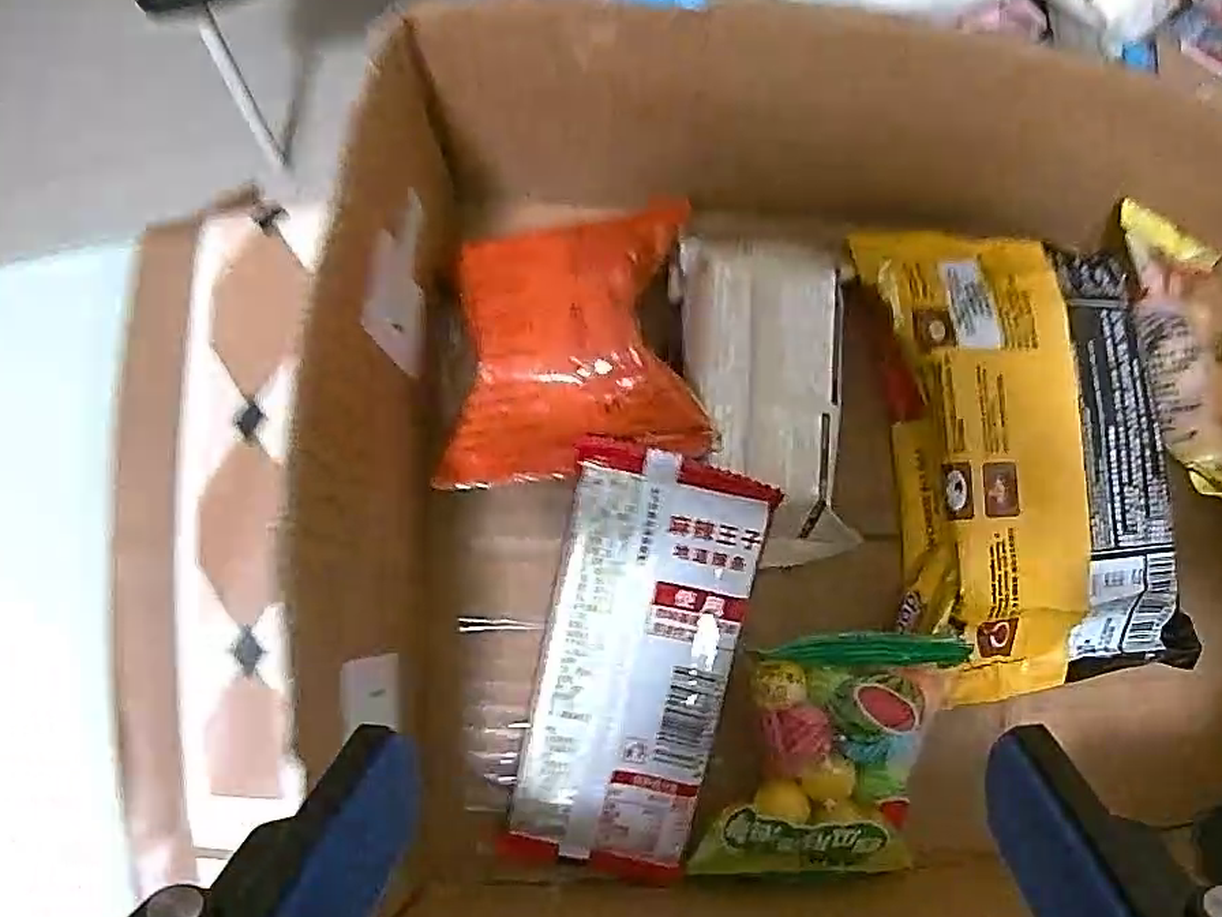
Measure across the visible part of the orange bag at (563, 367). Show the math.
Actual span ≈ 7.1 cm
Edges: (549, 229), (574, 468)
Span in the image = sqrt((574 - 549)^2 + (468 - 229)^2) = 240 px
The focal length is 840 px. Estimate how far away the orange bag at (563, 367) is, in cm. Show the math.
Depth = focal length * actual span / span in the image = 840 * 7.1 / 240 = 24.9 cm
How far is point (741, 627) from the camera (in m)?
0.241
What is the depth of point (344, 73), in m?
1.004
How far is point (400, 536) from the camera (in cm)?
22.5
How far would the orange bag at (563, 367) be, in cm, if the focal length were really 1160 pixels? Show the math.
Depth = focal length * actual span / span in the image = 1160 * 7.1 / 240 = 34.3 cm
